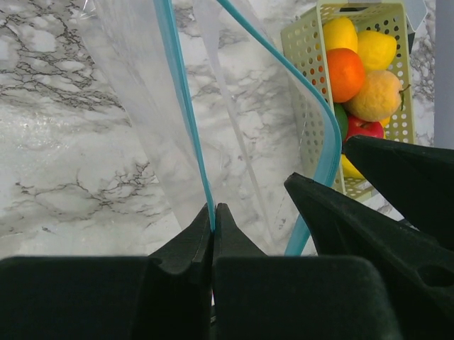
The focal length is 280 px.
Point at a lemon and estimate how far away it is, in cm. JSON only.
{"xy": [377, 47], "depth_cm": 43.7}
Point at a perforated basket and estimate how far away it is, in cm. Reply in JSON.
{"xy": [384, 15], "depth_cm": 46.7}
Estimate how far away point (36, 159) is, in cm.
28.3
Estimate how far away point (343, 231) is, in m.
0.12
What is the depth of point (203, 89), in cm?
37.1
